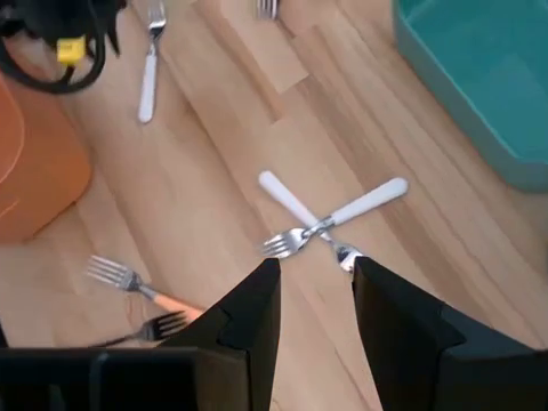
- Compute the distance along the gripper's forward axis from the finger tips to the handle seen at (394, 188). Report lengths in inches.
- 10.4 in
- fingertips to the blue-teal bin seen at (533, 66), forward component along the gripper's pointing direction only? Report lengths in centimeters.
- 30.6 cm
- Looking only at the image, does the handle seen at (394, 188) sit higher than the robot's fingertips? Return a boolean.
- True
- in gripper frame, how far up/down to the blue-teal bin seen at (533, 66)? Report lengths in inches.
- Up by 2.3 in
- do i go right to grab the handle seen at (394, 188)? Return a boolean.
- True
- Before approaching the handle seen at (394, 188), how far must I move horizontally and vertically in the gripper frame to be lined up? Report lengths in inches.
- Right by 3.9 in, down by 2.3 in
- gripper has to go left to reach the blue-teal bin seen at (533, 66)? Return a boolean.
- False
